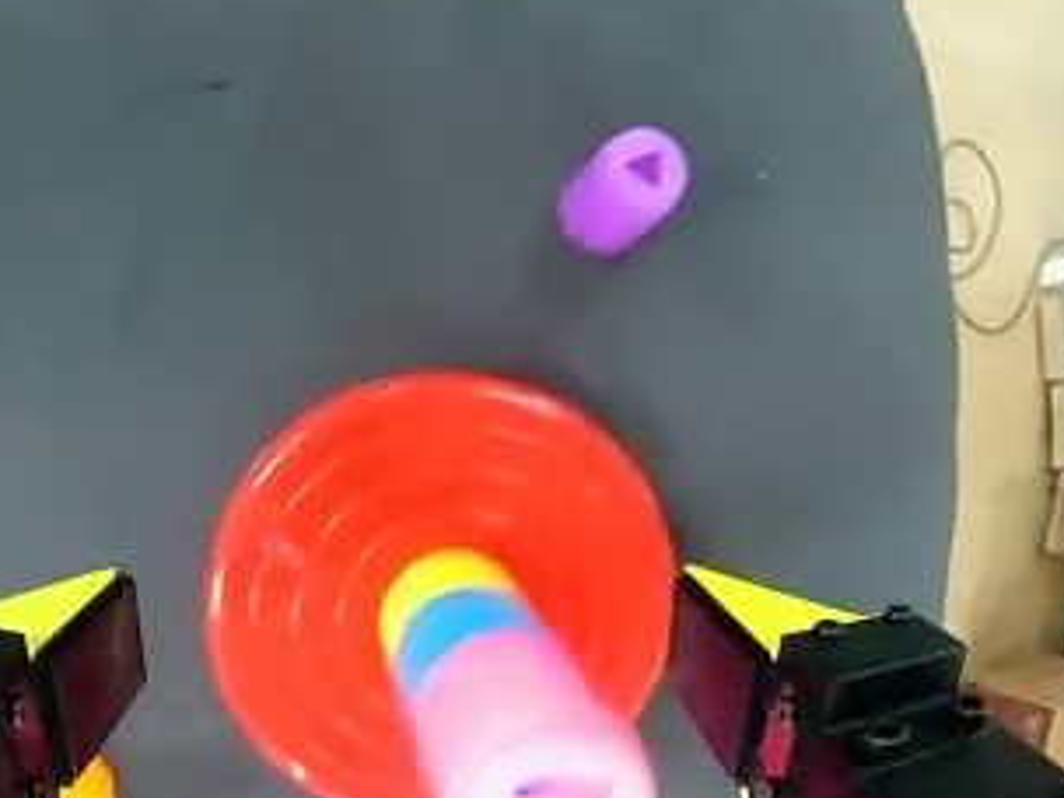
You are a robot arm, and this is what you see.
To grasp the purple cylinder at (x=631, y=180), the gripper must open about 3.2 cm.
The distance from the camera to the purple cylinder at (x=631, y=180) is 24.2 cm.
